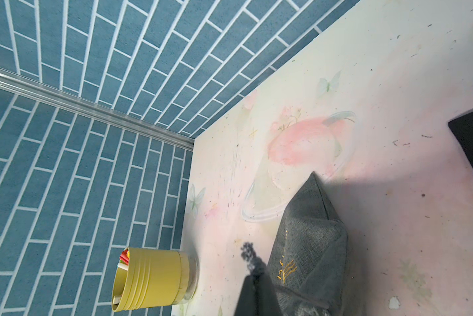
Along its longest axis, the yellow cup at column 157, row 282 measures 0.178 m.
